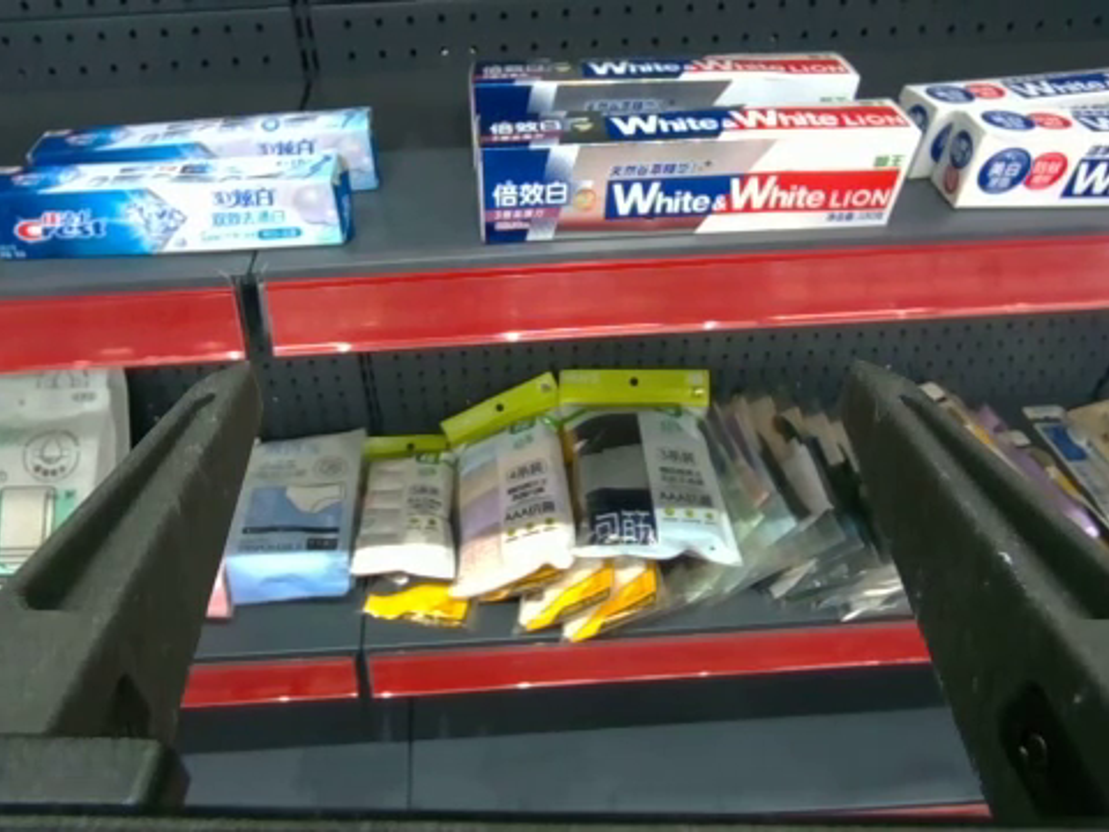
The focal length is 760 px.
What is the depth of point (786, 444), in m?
0.811
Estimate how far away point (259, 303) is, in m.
0.421
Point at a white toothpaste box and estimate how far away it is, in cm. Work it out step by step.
Location: (1068, 158)
Opposite edges: (1081, 112), (1081, 206)
Size in the image = 206 - 112 = 94 px
Actual size ≈ 5.2 cm
Distance = focal length × actual size / size in the image = 760 × 5.2 / 94 = 42.0 cm
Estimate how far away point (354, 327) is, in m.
0.408
